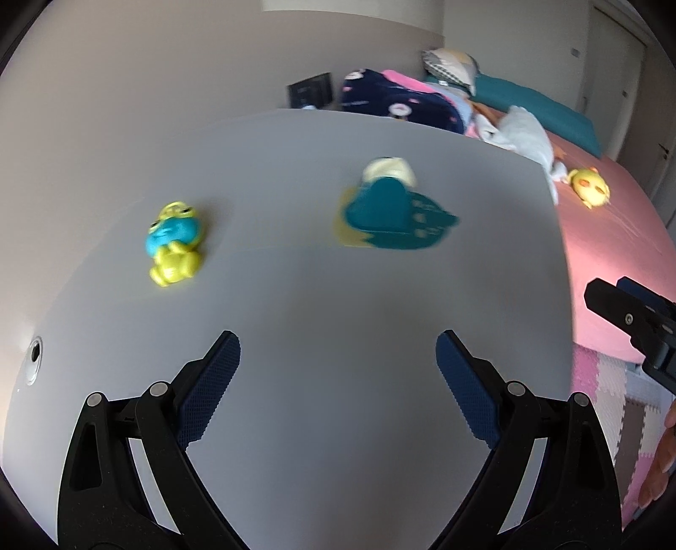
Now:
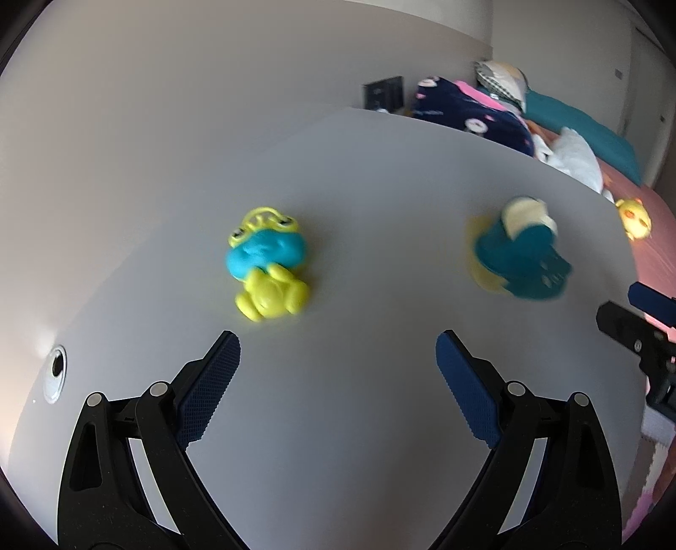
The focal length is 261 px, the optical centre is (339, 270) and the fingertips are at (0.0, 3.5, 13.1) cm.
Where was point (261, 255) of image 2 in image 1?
[165, 235]
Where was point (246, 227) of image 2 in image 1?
[160, 218]
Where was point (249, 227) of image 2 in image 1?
[162, 218]
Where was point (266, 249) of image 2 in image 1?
[169, 231]
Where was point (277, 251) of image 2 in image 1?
[177, 232]
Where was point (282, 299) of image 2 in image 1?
[179, 266]
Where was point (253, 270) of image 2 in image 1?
[160, 247]
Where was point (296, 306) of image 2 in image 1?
[190, 270]
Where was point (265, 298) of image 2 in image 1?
[169, 268]
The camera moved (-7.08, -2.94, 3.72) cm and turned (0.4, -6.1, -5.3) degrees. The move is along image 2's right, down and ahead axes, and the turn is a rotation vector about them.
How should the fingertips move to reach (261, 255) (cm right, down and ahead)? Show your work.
Same point in image 1: (165, 235)
Lens distortion: too large to triangulate
Depth by eye ≈ 15.3 cm
Right of the camera = (x - centre x) · depth / focal length = (261 - 339) · 15.3 / 261 = -4.6 cm
Down from the camera = (y - centre y) · depth / focal length = (255 - 270) · 15.3 / 261 = -0.9 cm
Offset = (right, down, depth) - fingertips = (-4.6, -0.9, 15.3) - (0.0, 3.5, 13.1) = (-4.6, -4.4, 2.2) cm
Between the fingers? no
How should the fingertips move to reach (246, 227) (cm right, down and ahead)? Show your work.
Same point in image 1: (160, 218)
Lens distortion: too large to triangulate
Depth by eye ≈ 17.2 cm
Right of the camera ≈ -6.4 cm
Down from the camera ≈ -3.0 cm
Offset = (right, down, depth) - fingertips = (-6.4, -3.0, 17.2) - (0.0, 3.5, 13.1) = (-6.4, -6.5, 4.1) cm
Between the fingers? no
